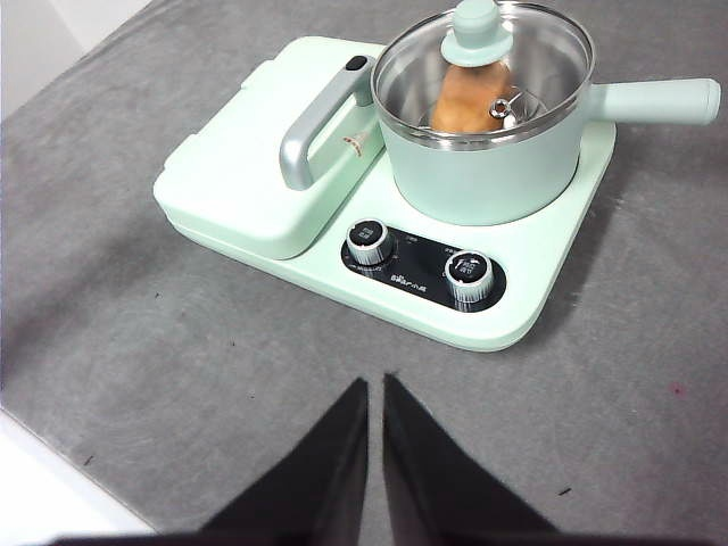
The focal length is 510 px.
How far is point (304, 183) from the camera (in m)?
0.415
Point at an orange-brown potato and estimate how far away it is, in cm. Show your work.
Position in the image: (469, 91)
Edges: (439, 97), (509, 97)
Size in the image = 509 - 439 = 70 px
Actual size: about 4.9 cm
Distance from the camera = focal length * actual size / size in the image = 510 * 4.9 / 70 = 35.7 cm
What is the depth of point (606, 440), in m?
0.344
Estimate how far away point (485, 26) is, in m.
0.341
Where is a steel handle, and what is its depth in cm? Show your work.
Position in the image: (349, 82)
Edges: (284, 178), (371, 58)
Size in the image = sqrt((371 - 284)^2 + (178 - 58)^2) = 148 px
Actual size: about 12.9 cm
Distance from the camera = focal length * actual size / size in the image = 510 * 12.9 / 148 = 44.5 cm
